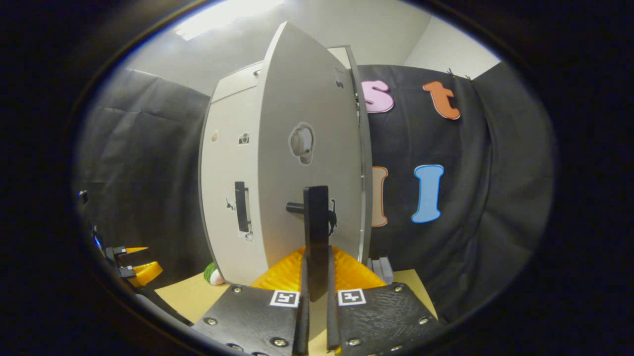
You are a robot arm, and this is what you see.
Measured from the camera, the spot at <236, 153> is 395 millimeters away.
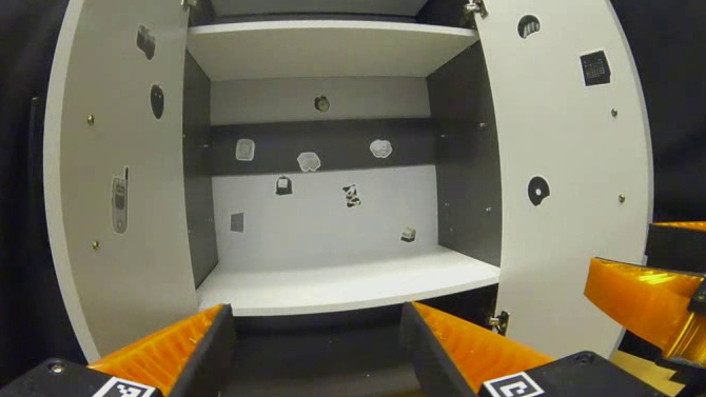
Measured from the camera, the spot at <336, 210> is 751 millimeters away.
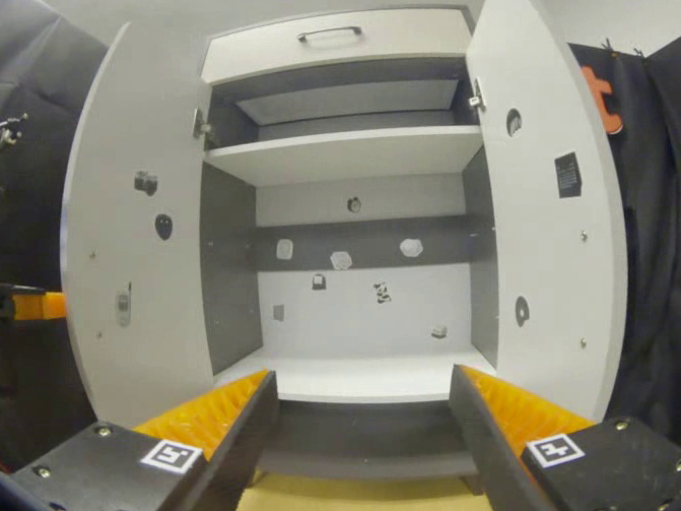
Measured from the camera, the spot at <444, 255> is 684 millimeters away.
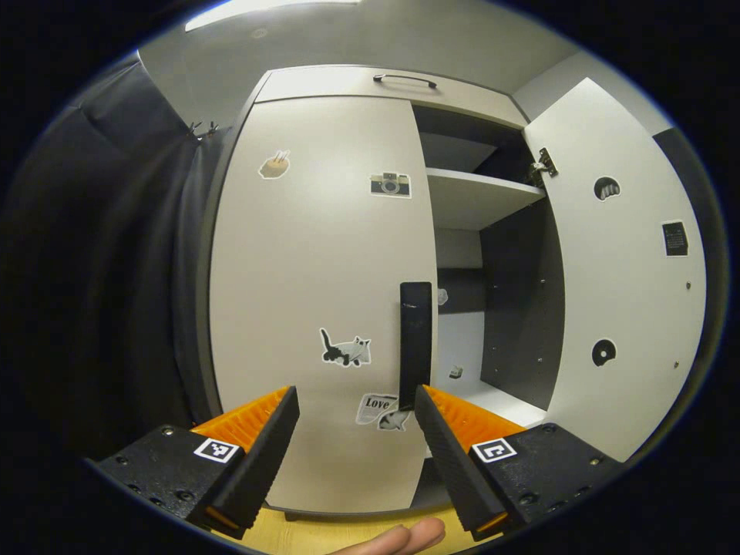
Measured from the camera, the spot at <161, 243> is 572 millimeters away.
